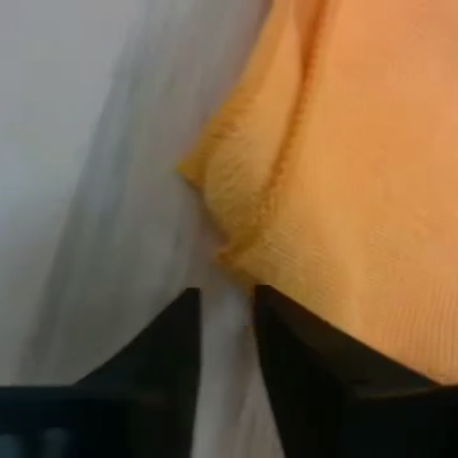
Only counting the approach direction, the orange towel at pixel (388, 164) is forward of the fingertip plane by 2.8 centimeters.
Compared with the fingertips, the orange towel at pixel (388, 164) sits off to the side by 5.1 centimeters to the right.
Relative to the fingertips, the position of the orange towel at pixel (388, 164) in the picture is higher.
